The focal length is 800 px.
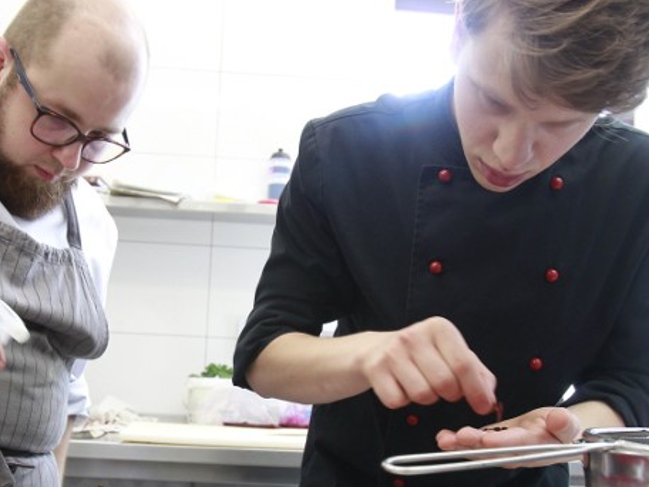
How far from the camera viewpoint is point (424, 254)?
1.26 m

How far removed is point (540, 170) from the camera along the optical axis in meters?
1.14

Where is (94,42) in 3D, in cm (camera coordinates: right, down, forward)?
(-41, -36, 142)

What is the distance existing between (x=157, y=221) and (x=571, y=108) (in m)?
2.35

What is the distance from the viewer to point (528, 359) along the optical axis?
126 centimetres

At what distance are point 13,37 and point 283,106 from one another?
1.83 meters

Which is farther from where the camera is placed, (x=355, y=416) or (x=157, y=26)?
(x=157, y=26)

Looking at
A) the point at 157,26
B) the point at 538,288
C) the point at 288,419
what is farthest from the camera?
the point at 157,26

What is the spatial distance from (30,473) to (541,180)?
97 cm

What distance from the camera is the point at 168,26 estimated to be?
3216mm

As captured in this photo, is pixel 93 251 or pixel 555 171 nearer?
pixel 555 171

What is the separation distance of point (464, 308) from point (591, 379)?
26 centimetres

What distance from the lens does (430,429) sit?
4.10 feet

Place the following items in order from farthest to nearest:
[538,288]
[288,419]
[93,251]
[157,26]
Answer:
[157,26] → [288,419] → [93,251] → [538,288]

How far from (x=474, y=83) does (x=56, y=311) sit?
0.79m

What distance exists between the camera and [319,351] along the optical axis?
107 cm

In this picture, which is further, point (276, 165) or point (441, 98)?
point (276, 165)

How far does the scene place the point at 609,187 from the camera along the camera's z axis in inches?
50.6

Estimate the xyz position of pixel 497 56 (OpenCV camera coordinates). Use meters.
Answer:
(0.20, -0.22, 0.99)

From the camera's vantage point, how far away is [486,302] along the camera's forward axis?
4.11ft

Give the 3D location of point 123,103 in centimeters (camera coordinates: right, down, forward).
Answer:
(-37, -26, 147)

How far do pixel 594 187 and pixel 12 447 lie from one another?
1.04 m

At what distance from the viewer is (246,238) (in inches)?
124
